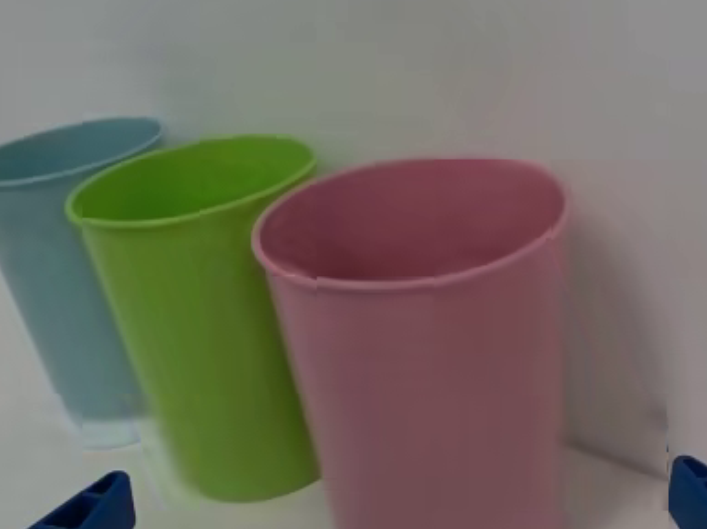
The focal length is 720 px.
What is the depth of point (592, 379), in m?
0.479
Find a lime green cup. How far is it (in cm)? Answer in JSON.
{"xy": [204, 313], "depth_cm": 43.4}
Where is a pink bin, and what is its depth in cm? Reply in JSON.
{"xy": [424, 387], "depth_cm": 33.0}
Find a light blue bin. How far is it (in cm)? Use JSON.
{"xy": [66, 259], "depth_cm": 53.2}
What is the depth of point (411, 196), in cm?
43.2
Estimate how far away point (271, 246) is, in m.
0.371
